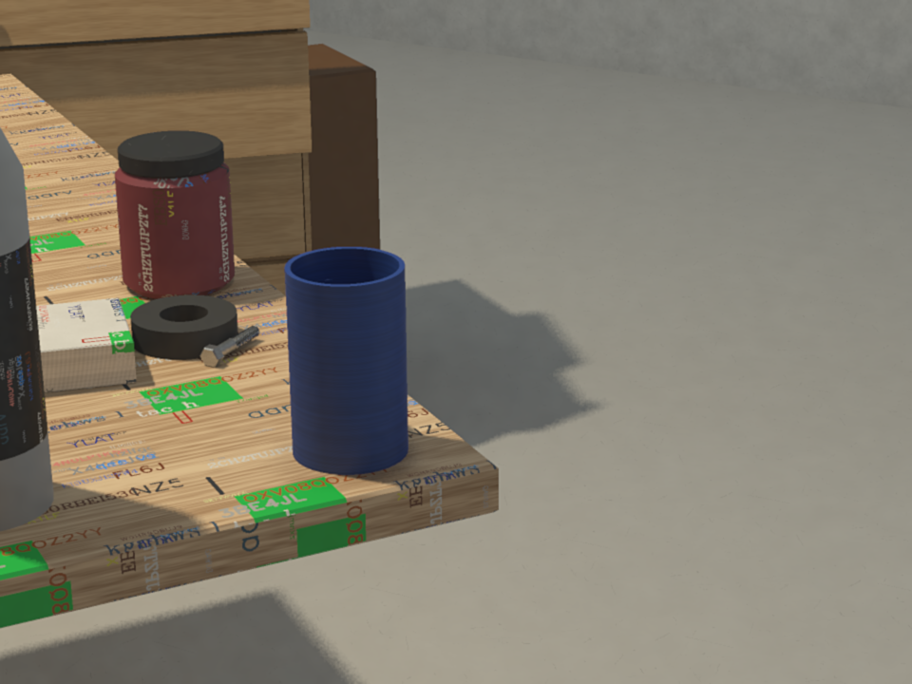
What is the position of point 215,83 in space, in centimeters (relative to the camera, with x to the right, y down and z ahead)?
(-29.2, -31.3, 234.9)

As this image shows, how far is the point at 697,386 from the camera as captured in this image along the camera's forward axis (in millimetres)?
2969

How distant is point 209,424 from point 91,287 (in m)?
0.266

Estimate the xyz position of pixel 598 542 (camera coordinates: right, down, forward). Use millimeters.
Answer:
(183, 258, 2490)

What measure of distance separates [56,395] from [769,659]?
1.236m

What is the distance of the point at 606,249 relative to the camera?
11.731 feet

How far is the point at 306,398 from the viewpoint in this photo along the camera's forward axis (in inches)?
42.35

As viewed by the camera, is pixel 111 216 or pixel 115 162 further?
pixel 115 162

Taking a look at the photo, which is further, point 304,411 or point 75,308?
point 75,308

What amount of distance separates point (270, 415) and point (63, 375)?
0.449ft

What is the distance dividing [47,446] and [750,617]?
1413mm

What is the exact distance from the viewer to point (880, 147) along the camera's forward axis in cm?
419.4

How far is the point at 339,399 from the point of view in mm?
1067

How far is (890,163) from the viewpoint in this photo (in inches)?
160.57

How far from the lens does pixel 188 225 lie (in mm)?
1326

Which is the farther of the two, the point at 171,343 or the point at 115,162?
the point at 115,162

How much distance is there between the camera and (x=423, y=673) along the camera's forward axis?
2198 millimetres
